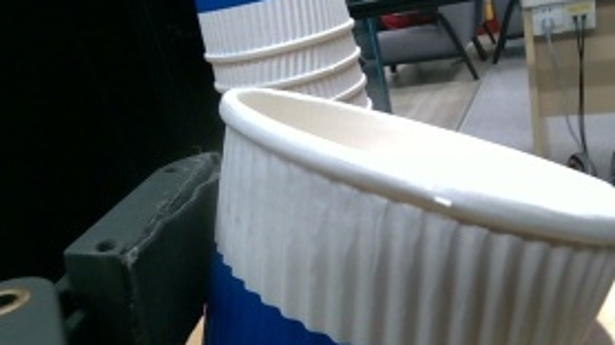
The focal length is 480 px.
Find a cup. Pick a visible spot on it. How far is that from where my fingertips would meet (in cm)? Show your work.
Where the fingertips would meet: at (412, 180), depth ≈ 11.2 cm
Cup: at (394, 308), depth ≈ 5.7 cm
Ahead = object depth − fingertip depth = 5.7 − 11.2 = -5.5 cm
Right of the fingertips ≈ -0.6 cm
Down from the fingertips ≈ 1.2 cm
Total distance = √(ahead² + right² + down²) = √((-5.5)² + (-0.6)² + 1.2²) = 5.7 cm
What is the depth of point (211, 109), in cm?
144.2
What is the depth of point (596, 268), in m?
0.063
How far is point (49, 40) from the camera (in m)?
1.114
